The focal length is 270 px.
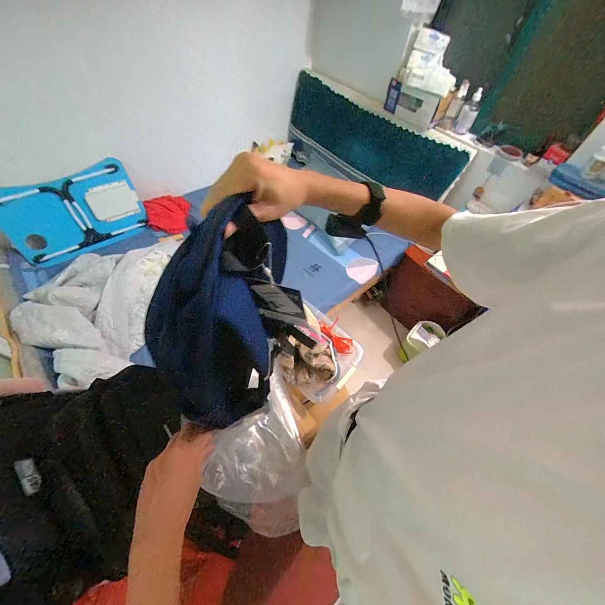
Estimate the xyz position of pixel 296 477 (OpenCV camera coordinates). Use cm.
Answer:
(-1.2, 37.5, 58.8)

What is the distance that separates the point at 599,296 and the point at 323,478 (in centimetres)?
44.0

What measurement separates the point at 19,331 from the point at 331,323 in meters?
1.119

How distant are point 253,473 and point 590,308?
1.907 ft

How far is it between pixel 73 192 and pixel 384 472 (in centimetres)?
175.8

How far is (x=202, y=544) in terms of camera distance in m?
0.603

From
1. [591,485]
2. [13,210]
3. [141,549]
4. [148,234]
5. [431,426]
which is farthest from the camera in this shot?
[148,234]

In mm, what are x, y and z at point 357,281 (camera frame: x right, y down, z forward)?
(297, -111, 1482)

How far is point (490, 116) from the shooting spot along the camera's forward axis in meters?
1.281

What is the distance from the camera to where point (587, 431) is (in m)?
0.158

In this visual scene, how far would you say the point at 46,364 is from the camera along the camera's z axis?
39.31 inches

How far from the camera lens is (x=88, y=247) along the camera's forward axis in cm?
148.3

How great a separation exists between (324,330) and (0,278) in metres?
1.376

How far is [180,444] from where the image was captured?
39.1 cm

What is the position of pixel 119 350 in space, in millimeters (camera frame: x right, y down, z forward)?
(-755, 200, 1135)

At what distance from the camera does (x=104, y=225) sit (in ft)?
4.866

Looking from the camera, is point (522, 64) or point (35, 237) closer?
point (522, 64)

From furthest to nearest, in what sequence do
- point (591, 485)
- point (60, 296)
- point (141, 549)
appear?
point (60, 296) > point (141, 549) > point (591, 485)

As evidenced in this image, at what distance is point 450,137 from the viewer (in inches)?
53.74

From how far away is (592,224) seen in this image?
252mm

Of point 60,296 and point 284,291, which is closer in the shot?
point 284,291

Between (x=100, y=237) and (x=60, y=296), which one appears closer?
(x=60, y=296)

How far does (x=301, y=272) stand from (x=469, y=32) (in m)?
1.291
